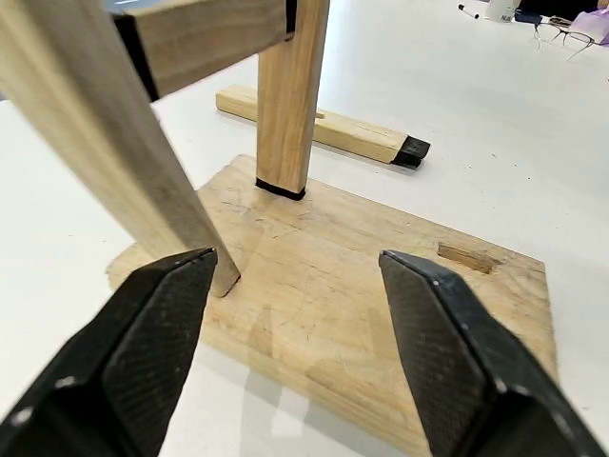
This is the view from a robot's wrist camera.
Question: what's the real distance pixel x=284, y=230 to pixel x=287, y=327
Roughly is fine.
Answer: 3 inches

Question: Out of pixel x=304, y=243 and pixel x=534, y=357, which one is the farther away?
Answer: pixel x=304, y=243

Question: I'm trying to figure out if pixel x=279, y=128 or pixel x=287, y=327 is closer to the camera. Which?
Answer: pixel x=287, y=327

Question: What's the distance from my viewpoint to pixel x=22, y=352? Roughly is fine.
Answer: 6 inches

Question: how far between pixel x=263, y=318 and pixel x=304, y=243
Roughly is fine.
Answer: 2 inches

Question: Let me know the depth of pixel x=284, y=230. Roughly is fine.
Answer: 8 inches

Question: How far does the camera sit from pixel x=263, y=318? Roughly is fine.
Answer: 6 inches

